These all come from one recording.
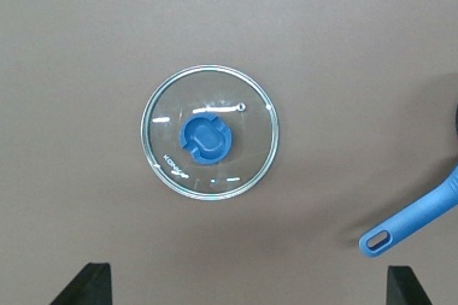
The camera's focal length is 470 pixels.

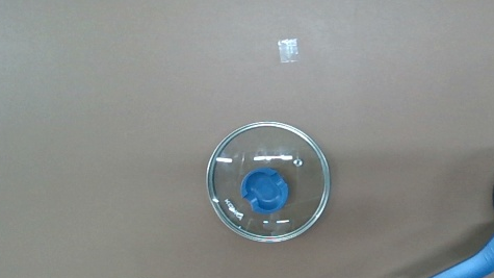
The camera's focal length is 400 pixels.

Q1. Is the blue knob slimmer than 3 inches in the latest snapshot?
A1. Yes

